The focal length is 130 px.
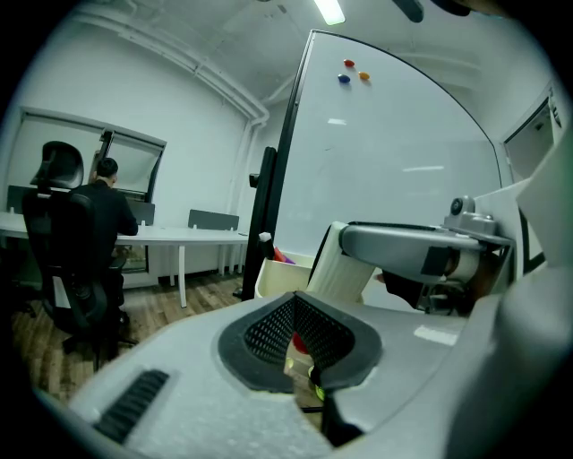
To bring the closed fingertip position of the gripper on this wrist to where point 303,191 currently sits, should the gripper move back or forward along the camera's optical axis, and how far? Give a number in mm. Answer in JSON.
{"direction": "forward", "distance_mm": 108}

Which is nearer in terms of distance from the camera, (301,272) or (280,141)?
(301,272)

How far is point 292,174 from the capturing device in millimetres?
218

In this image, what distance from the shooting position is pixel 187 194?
61.89 inches

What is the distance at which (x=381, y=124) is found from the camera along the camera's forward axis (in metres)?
0.20

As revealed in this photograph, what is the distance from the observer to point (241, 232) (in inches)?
86.52

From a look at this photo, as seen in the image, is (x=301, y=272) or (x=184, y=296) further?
(x=184, y=296)

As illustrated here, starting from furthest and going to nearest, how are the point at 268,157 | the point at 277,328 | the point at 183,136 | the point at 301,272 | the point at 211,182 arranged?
1. the point at 211,182
2. the point at 183,136
3. the point at 268,157
4. the point at 301,272
5. the point at 277,328

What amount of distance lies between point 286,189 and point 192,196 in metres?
2.00

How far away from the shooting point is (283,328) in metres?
0.09

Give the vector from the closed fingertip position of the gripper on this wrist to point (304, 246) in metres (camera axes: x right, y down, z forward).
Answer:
(0.019, -0.021, 0.110)

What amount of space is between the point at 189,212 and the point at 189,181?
0.42 m

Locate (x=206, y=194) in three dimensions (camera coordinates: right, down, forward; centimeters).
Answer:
(-124.1, -49.0, 182.4)

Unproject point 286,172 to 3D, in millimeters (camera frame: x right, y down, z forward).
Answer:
(-3, -92, 218)

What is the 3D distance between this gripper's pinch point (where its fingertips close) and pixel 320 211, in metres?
0.14

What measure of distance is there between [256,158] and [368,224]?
2.64m

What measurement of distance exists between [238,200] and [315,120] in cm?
236.3

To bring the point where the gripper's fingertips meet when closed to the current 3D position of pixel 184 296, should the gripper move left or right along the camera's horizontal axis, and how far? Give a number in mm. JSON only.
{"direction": "left", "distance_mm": 1109}

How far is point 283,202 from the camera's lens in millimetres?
220

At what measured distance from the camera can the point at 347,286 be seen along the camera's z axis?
0.380ft

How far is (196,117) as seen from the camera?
134.2 centimetres

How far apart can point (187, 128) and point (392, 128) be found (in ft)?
7.26

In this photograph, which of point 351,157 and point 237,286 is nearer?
point 351,157

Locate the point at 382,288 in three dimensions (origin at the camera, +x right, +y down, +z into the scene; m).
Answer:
(0.176, 0.114, 0.211)

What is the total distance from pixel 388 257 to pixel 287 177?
18.9cm

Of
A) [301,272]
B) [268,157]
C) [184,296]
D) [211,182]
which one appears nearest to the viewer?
[301,272]

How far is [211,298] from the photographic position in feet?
4.63
